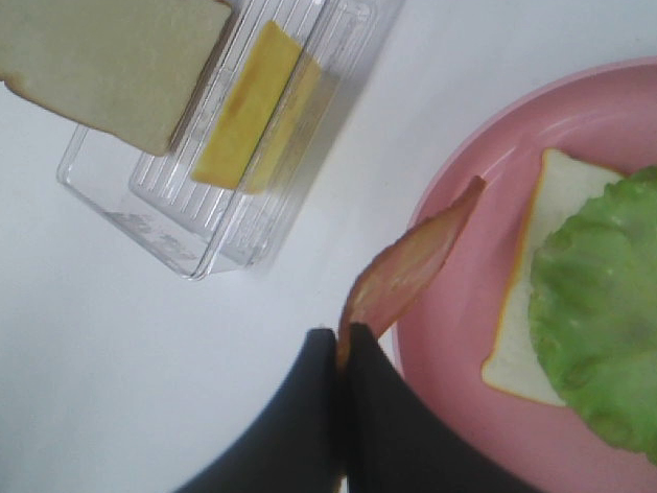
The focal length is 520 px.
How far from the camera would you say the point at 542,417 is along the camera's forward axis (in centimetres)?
23.6

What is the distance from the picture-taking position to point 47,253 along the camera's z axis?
390mm

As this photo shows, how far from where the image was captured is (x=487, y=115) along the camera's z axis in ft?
0.857

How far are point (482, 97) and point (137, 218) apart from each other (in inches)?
8.19

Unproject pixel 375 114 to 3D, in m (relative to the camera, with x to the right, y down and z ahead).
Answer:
(0.026, -0.073, 0.286)

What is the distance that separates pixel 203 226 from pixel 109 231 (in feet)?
0.269

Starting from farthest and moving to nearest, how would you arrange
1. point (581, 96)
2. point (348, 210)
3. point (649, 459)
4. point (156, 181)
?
1. point (156, 181)
2. point (348, 210)
3. point (581, 96)
4. point (649, 459)

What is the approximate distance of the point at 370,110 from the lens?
288 millimetres

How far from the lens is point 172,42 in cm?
30.5

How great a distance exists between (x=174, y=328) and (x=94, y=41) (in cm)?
17.3

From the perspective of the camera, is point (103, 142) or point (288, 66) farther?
point (103, 142)

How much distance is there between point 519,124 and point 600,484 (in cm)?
15.7

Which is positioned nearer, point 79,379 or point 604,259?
point 604,259

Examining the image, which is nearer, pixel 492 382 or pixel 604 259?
pixel 604 259

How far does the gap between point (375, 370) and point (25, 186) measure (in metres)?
0.399

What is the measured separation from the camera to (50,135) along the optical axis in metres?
0.399

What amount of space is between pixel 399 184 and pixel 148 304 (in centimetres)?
18.3

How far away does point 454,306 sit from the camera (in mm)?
252

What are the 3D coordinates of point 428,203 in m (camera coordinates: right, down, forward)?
(0.046, -0.020, 0.239)

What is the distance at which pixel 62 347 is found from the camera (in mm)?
375

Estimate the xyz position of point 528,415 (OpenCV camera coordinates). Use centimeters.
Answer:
(8.9, 7.5, 23.8)

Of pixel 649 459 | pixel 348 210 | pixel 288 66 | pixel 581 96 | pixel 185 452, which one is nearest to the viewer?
pixel 649 459

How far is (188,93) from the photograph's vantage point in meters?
0.328
